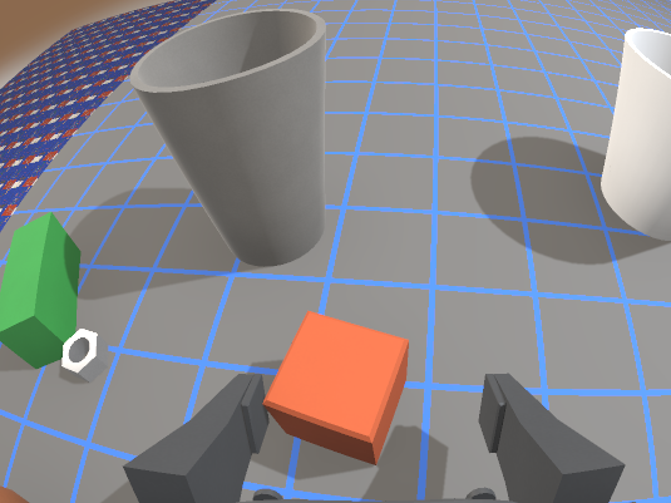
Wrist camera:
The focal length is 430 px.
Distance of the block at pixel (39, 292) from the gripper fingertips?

~5.8 inches

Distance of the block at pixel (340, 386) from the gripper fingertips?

~0.4 inches

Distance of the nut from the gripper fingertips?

~5.3 inches

